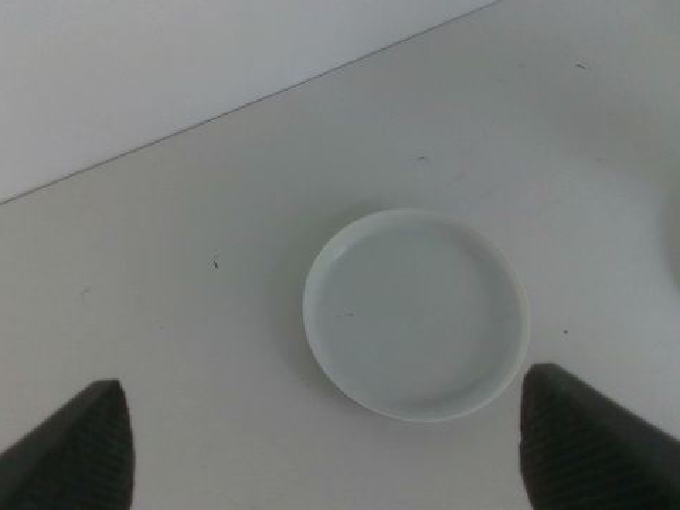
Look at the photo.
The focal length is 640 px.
distance camera to the spot at pixel (x=0, y=284) - 55.4 cm
true distance the spot at pixel (x=476, y=167) to the spot at pixel (x=0, y=284) - 46.3 cm
camera range to the spot at pixel (x=200, y=148) - 63.9 cm
depth at the spot at pixel (x=183, y=242) - 58.9 cm
the spot at pixel (x=200, y=148) to the spot at pixel (x=224, y=463) straight line - 31.0 cm
the spot at pixel (x=468, y=121) observed depth - 68.6 cm
front-most of the spot at pixel (x=224, y=463), the spot at pixel (x=476, y=167) - the spot at pixel (x=224, y=463)
